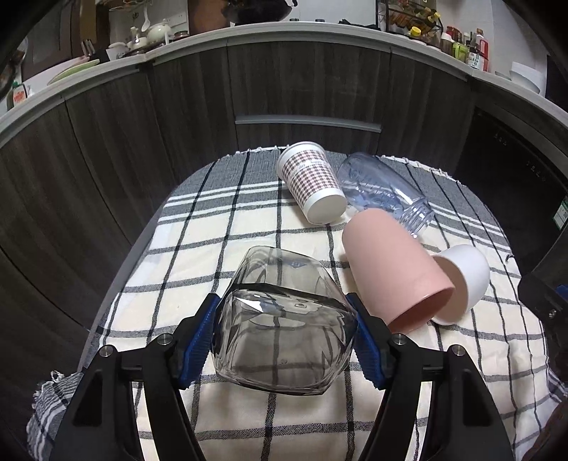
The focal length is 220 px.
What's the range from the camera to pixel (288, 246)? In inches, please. approx. 9.5 in
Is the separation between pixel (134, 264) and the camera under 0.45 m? no
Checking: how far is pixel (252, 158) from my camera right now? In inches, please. approx. 15.4 in
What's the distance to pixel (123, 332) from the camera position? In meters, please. approx. 0.165 m
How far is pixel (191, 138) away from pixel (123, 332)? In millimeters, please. approx. 934 mm
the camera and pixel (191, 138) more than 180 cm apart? no
